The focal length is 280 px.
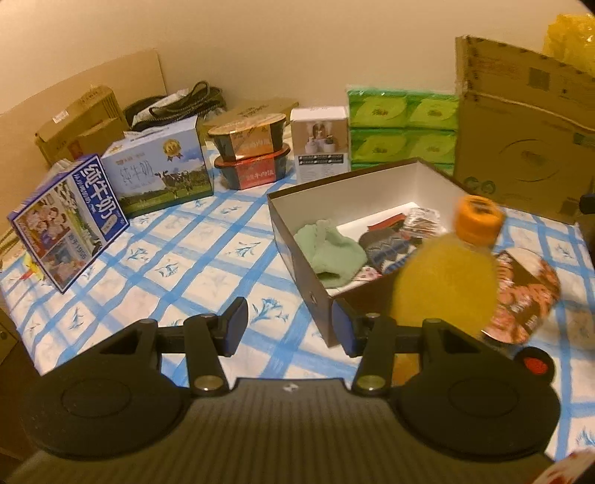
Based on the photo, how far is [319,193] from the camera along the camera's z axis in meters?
0.506

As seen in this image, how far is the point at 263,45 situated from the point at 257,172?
811mm

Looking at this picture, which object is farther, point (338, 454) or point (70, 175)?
point (70, 175)

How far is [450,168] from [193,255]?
0.627m

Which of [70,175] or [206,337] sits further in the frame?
[70,175]

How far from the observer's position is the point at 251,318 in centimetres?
41.8

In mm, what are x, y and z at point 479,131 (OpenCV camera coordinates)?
(427, -236, 488)

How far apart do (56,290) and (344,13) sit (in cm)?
136.1

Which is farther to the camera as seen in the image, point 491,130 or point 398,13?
point 398,13

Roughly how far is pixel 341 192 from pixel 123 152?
1.785ft

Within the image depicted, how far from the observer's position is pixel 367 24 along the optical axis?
843 mm

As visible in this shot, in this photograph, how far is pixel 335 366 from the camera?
34.1cm

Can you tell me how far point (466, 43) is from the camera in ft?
1.253

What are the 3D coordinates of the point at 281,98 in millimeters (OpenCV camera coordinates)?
(-44, -666, 1233)

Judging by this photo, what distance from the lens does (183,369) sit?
0.349 metres

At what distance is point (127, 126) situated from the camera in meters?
1.115

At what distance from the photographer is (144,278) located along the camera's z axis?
510 mm

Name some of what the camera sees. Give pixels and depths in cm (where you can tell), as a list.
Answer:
- orange cap (479, 221): 13.3 cm
- large cardboard box (521, 142)
- round snack pack (524, 298): 27.0 cm
- pale green cloth (331, 253): 45.9 cm
